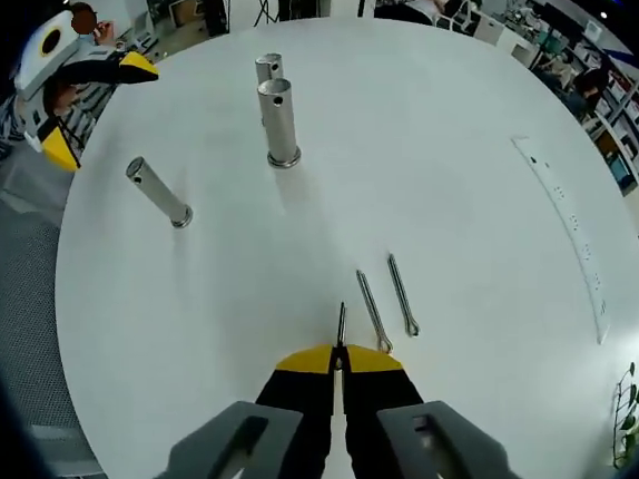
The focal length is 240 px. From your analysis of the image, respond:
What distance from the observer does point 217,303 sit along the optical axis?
0.428 ft

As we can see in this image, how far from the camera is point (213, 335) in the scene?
0.12 meters

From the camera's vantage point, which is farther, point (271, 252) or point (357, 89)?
point (357, 89)

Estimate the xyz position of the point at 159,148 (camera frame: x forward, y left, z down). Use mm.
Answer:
(182, 159, -90)

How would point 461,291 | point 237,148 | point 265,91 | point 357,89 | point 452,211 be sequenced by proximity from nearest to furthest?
point 265,91
point 461,291
point 452,211
point 237,148
point 357,89

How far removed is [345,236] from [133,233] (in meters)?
0.17

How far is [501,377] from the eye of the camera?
108 mm

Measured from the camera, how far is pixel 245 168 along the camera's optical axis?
6.63 inches

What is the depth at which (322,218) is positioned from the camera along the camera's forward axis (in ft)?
0.50

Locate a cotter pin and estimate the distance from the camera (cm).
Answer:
[342, 322], 12.6 cm

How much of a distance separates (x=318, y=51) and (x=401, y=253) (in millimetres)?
298

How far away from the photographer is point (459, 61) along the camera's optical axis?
0.28 meters

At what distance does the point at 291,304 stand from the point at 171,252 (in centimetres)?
9.3

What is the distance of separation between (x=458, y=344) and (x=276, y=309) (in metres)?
0.12

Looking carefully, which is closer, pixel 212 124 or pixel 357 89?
pixel 212 124

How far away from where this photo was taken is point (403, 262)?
5.56 inches

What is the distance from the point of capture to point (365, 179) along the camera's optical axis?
164 millimetres

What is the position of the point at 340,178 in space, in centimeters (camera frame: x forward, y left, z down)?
(16.5, -1.5, -4.3)
